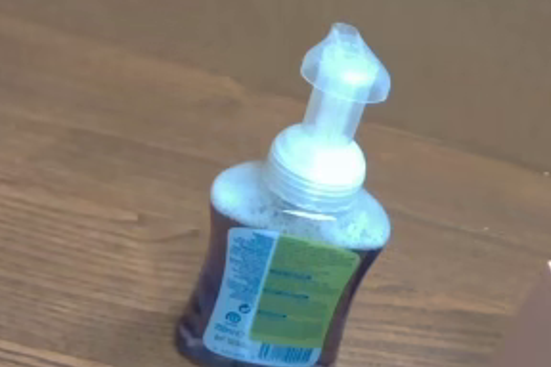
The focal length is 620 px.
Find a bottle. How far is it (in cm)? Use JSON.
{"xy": [297, 216], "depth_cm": 25.6}
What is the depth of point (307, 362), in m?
0.306
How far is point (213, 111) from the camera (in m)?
0.537
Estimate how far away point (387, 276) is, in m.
0.415
